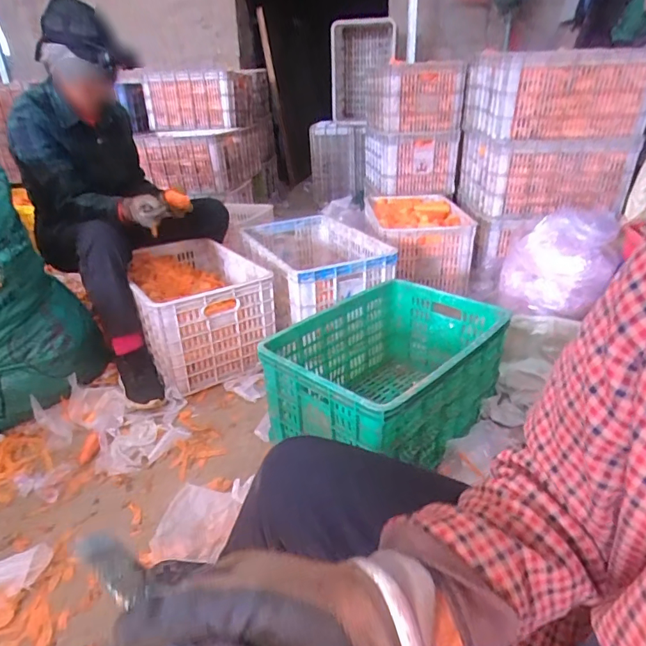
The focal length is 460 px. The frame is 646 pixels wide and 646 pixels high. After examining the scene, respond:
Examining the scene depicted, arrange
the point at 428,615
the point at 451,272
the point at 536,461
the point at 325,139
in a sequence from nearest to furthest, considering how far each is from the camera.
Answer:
the point at 428,615 < the point at 536,461 < the point at 451,272 < the point at 325,139

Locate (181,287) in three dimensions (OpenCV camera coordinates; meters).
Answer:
(-0.441, -0.110, 1.438)

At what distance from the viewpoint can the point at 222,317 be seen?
1.231m

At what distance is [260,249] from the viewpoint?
1.486 meters

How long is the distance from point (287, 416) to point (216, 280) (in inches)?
28.57

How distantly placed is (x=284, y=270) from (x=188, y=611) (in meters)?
1.169

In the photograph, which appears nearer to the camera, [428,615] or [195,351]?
[428,615]

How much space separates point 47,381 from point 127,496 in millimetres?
392

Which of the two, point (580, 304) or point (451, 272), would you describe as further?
point (451, 272)

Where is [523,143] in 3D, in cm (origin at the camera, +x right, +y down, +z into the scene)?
(66.8, -59.8, 154.0)

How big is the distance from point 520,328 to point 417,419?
0.511 meters

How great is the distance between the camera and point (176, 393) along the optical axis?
3.980 ft

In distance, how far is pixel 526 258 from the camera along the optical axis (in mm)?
1208

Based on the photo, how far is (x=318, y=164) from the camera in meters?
2.795

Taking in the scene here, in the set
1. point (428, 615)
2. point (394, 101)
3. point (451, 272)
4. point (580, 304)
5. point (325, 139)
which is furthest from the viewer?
point (325, 139)

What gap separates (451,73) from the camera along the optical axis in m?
1.850

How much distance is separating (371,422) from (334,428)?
0.122 metres

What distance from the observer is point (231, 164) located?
2.344 m

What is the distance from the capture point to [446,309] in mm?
1187

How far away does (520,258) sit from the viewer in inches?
48.00

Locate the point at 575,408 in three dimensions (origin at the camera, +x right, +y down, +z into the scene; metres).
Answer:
(0.153, 0.052, 0.280)

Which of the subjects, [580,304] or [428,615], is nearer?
[428,615]

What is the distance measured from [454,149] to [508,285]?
0.916m
